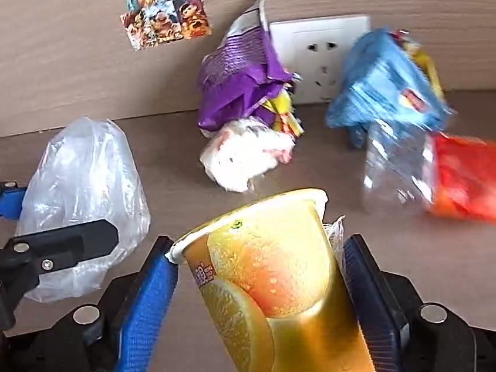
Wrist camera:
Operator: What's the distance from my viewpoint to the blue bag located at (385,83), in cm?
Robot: 23.8 cm.
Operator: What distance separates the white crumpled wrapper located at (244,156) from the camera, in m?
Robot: 0.253 m.
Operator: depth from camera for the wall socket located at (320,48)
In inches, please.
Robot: 12.0 in.
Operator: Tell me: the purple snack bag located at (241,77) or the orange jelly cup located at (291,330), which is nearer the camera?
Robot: The orange jelly cup.
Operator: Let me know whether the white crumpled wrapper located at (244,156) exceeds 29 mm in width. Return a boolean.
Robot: True
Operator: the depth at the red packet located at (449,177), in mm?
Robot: 186 mm.
